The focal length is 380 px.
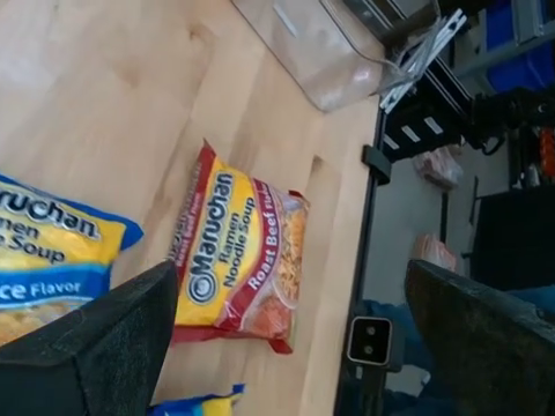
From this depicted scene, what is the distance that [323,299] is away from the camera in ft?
1.22

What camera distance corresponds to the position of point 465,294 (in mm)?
80

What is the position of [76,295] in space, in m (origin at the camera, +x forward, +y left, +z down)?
(0.203, 0.112, 0.049)

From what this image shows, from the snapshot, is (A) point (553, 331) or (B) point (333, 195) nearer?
(A) point (553, 331)

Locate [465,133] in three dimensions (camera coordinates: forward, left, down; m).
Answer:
(0.674, -0.331, -0.132)

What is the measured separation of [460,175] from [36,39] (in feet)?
8.80

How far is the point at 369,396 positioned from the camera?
0.35m

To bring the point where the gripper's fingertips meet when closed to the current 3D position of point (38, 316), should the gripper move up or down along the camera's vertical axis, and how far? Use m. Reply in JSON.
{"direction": "down", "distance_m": 0.036}

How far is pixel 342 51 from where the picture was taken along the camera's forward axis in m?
0.36

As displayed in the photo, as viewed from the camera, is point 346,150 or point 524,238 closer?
point 346,150

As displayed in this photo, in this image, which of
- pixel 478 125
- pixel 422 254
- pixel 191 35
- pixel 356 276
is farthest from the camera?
pixel 422 254

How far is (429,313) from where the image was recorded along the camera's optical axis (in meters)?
0.09

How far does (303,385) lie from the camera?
0.33 metres

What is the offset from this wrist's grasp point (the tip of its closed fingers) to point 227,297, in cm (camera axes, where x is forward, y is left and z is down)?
(15.6, 4.1, 4.4)

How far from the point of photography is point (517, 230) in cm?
230.7

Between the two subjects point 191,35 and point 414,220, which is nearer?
point 191,35

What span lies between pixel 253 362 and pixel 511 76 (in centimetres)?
241.5

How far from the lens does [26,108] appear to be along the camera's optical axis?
0.23 meters

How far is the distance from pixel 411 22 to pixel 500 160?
10.566ft

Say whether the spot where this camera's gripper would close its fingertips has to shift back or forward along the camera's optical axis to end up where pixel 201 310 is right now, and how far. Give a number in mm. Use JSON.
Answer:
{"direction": "forward", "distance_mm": 144}

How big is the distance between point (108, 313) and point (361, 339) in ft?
1.09

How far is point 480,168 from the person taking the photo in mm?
2922

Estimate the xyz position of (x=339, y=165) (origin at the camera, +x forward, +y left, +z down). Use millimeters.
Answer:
(431, -70, -48)

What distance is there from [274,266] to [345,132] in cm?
22.7

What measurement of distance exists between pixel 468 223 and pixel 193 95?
8.745ft

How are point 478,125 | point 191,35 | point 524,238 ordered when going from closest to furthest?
point 191,35 < point 478,125 < point 524,238

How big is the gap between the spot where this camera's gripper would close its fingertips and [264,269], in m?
0.18
